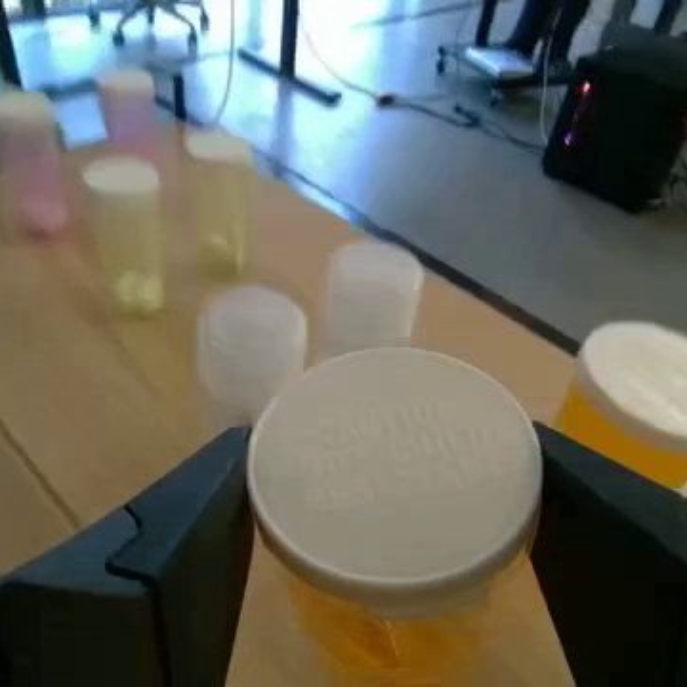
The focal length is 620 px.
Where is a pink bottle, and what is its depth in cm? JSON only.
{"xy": [23, 132], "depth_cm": 26.0}
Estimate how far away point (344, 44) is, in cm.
357.7
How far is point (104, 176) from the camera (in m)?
0.224
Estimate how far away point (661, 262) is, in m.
2.222
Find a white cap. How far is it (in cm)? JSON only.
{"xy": [397, 466], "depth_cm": 9.1}
